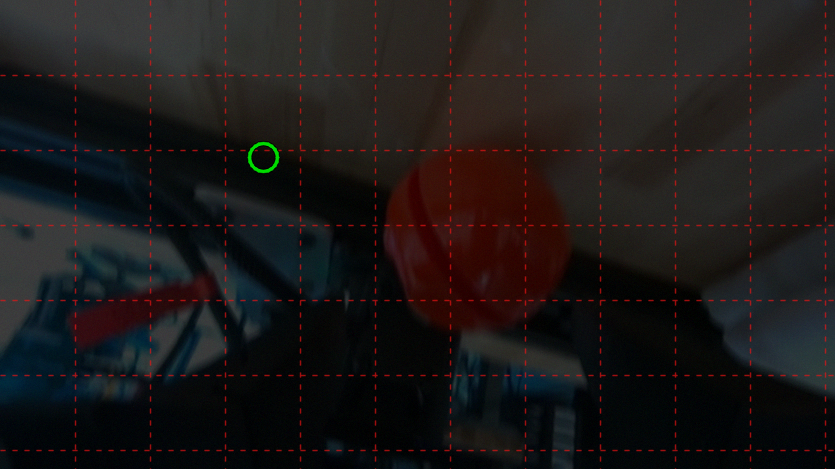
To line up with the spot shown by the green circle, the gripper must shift left.
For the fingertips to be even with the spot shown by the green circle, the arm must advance 0.061 m.
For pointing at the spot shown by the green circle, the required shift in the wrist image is up.
